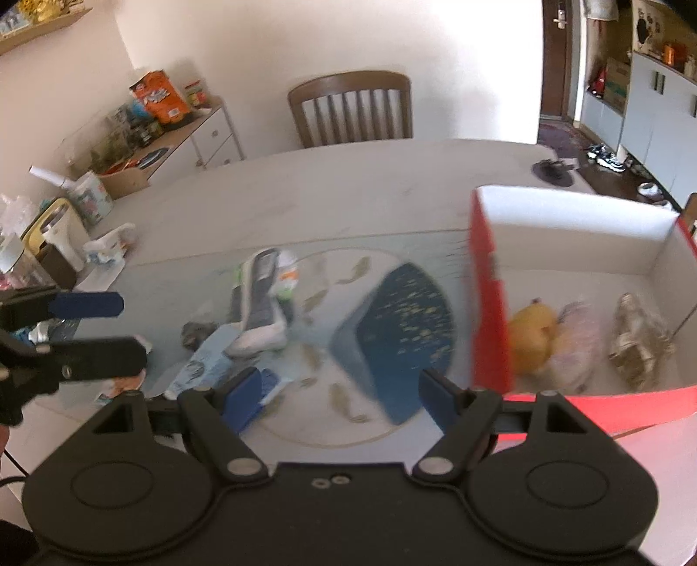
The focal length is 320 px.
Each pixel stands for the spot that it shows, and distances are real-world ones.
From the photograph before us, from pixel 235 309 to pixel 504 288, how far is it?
0.997 ft

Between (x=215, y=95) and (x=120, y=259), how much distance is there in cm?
94.2

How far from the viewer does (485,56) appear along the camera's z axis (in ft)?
2.829

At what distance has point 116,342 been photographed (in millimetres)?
124

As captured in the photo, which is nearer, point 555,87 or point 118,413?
point 118,413

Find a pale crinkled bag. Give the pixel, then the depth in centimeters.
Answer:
(575, 345), 21.0 centimeters

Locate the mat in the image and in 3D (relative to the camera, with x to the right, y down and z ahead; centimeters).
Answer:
[391,330], at (5.2, 3.3, 32.9)

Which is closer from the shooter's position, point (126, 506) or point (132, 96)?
point (126, 506)

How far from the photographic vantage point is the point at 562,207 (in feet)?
0.877

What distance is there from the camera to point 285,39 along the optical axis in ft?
2.934

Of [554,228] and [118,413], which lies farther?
[554,228]

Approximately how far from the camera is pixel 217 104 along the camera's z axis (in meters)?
1.077

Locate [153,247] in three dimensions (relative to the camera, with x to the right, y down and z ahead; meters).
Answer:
(-0.341, -0.092, 0.520)

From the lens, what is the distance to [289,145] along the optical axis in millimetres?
1256

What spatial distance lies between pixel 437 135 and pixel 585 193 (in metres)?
0.889

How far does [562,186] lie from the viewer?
43.2cm

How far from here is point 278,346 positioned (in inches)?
12.73

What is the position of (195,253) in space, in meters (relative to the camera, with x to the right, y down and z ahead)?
(-0.229, -0.071, 0.477)

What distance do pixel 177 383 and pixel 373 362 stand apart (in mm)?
199
